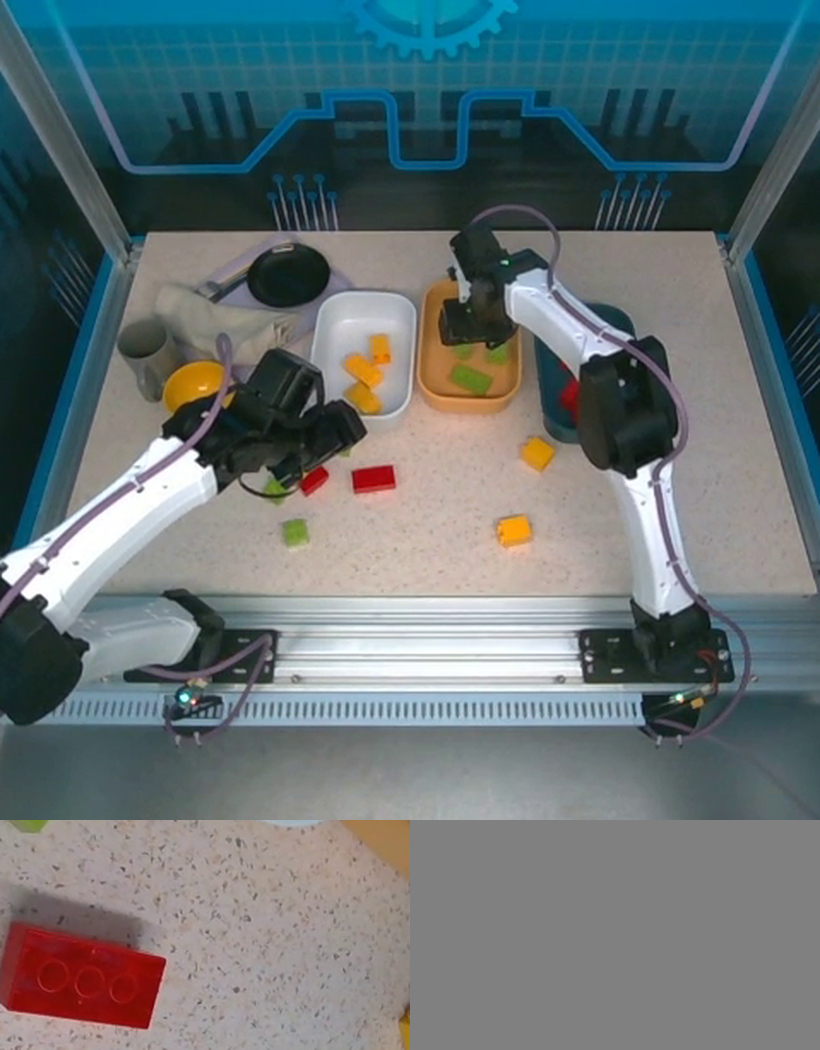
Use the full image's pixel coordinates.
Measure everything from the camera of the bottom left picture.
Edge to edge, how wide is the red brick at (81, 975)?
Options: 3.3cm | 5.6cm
3.3cm
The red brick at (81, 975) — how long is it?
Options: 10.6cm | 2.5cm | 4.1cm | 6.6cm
6.6cm
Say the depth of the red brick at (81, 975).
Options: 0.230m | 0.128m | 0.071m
0.230m
